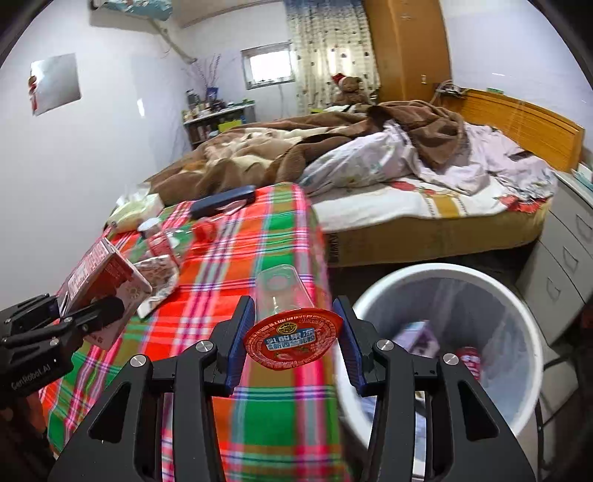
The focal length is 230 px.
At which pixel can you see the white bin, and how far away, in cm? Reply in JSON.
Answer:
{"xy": [392, 288], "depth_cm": 23.4}

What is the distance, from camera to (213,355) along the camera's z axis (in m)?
0.072

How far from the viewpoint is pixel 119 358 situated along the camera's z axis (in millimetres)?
198

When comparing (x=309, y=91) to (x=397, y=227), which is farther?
(x=309, y=91)

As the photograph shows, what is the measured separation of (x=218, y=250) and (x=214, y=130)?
2354 mm

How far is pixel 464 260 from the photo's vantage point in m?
0.821

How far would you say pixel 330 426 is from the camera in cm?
13.6

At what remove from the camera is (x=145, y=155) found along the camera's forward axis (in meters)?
1.465

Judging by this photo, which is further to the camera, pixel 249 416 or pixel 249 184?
pixel 249 184

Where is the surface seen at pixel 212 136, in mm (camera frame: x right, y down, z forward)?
(-817, -1151, 2117)

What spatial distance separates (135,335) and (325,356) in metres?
0.233

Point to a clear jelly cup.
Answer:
(285, 314)

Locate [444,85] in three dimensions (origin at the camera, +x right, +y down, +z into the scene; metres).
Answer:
(1.267, -1.312, 1.194)

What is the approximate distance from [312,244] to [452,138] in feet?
2.793

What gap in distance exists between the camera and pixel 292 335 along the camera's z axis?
91 millimetres

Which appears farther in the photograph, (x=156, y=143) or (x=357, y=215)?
(x=156, y=143)

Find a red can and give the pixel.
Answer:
(468, 361)

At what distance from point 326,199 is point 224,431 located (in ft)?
1.999

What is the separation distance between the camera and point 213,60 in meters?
1.868

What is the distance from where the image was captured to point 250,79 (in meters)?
2.091
